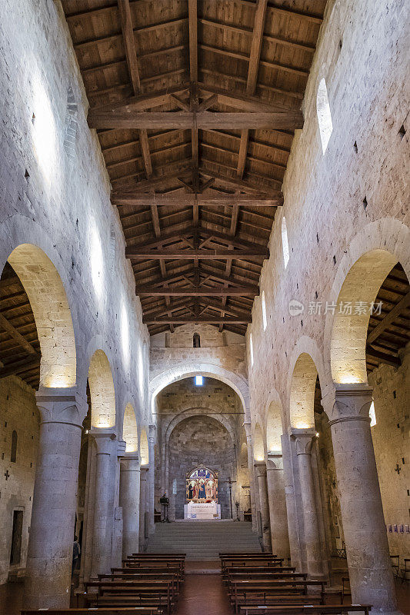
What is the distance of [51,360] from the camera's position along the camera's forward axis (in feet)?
34.0

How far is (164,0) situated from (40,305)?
7268mm

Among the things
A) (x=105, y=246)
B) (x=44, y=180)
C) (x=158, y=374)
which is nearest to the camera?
(x=44, y=180)

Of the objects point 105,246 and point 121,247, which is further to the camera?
point 121,247

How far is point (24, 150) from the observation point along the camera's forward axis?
792 centimetres

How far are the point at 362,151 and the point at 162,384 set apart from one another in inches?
815

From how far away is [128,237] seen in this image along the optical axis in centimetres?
1938

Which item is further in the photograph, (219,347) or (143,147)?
(219,347)

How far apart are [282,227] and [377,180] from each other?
29.0 feet

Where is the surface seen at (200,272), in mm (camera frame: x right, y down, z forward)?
(-212, -1610, 23766)

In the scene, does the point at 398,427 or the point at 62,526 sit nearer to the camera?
the point at 62,526

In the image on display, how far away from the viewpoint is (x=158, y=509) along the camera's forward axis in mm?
32719

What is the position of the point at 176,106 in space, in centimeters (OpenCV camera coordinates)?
(-80, -563, 1445)

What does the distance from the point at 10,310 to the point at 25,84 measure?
7725 mm

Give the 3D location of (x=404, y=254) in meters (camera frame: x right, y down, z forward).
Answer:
(2.55, -0.67, 6.61)

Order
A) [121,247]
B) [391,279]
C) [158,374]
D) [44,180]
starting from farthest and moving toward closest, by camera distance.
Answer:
1. [158,374]
2. [121,247]
3. [391,279]
4. [44,180]

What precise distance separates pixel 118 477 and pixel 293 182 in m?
10.4

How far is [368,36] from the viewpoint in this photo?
8.12 metres

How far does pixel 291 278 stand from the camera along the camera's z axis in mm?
14664

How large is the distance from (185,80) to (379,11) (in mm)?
7187

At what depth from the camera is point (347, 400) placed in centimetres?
980

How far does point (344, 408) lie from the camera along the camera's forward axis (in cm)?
983

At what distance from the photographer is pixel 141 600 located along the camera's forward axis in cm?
988
